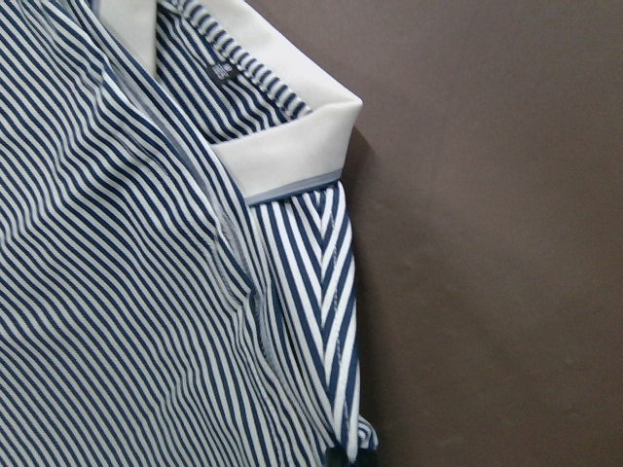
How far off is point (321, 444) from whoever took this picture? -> around 19.4 centimeters
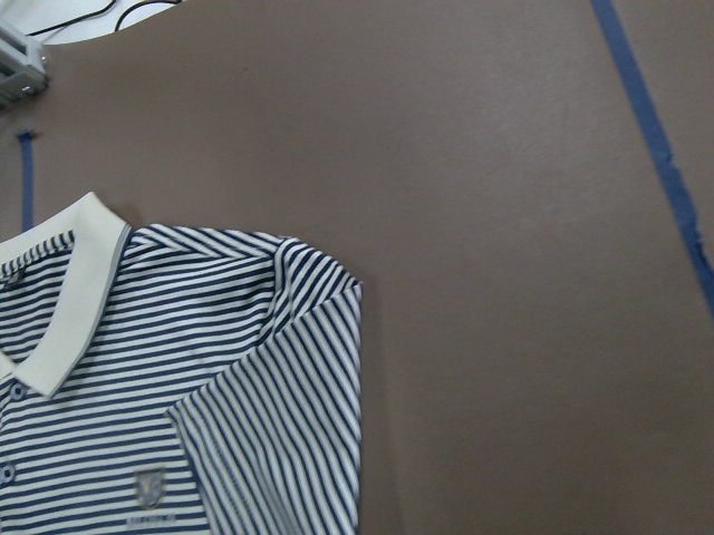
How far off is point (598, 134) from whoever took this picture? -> around 27.1 centimeters
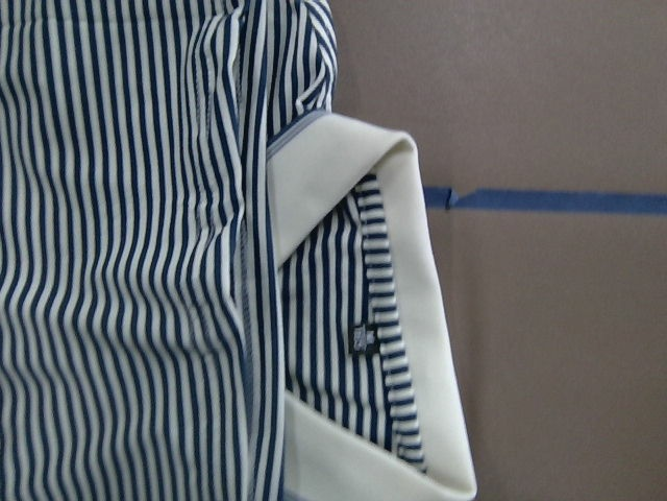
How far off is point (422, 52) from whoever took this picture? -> around 21.9 centimeters
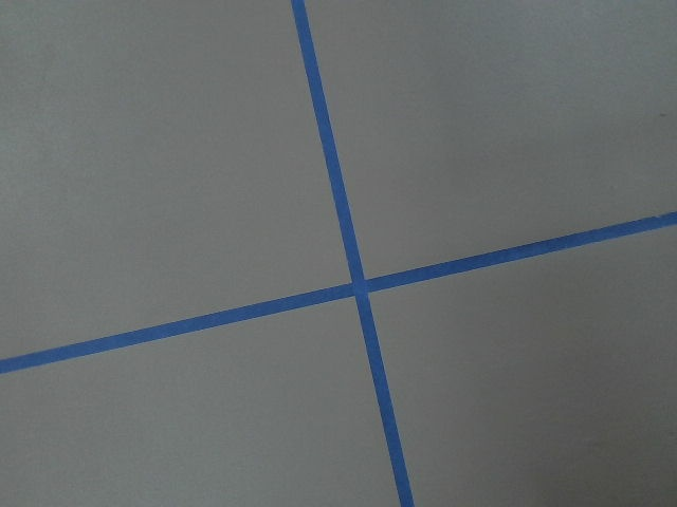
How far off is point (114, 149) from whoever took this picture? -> around 37.1 centimeters
